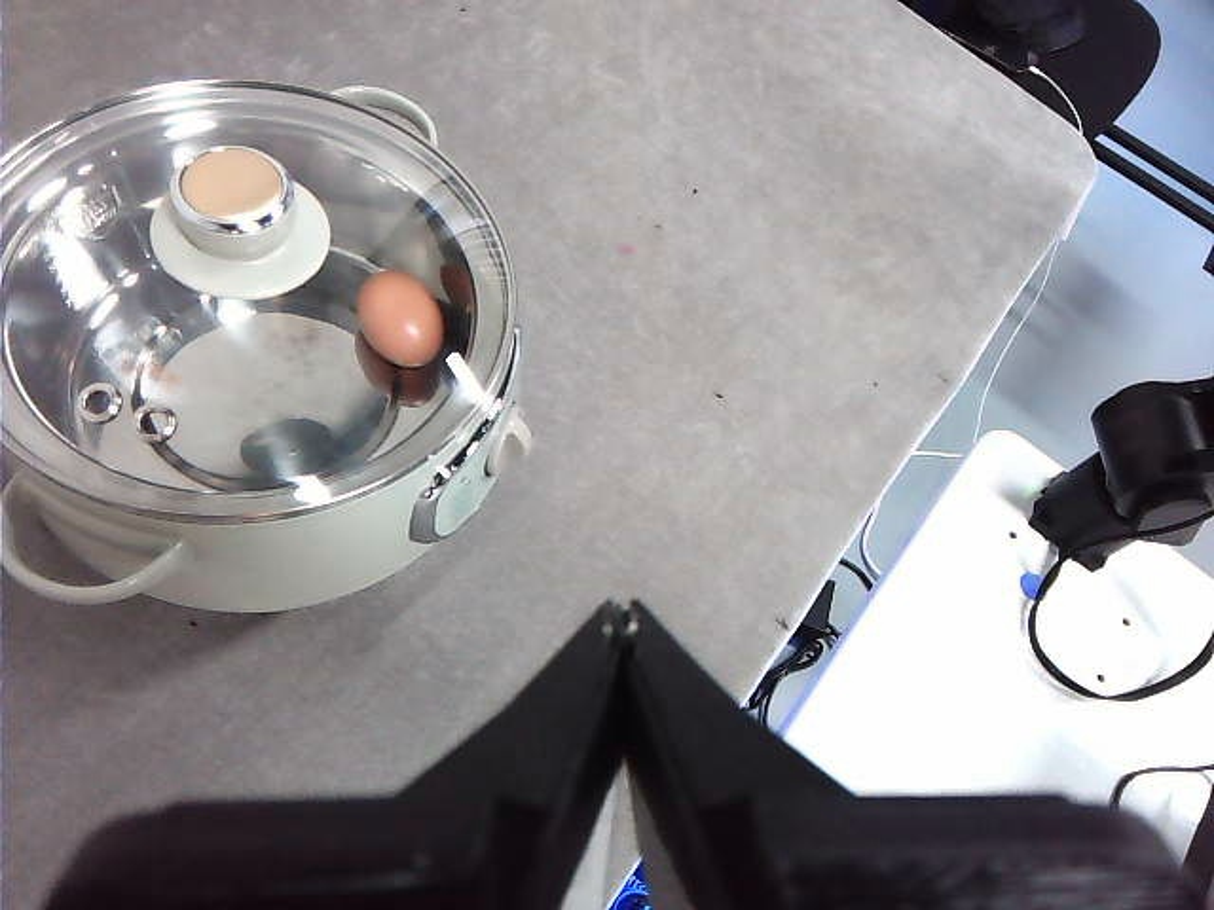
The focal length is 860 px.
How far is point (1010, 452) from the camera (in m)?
0.628
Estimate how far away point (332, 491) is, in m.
0.346
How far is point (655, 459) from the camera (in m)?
0.555
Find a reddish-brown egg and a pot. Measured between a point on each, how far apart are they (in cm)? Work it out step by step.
Reddish-brown egg: pixel (399, 317), depth ≈ 45.3 cm
Pot: pixel (287, 552), depth ≈ 36.0 cm
Offset in the image plane ≈ 11.5 cm
Depth offset = 45.3 − 36.0 = 9.3 cm
Distance = √(offset in the image plane² + depth offset²) = √(11.5² + 9.3²) = 14.8 cm
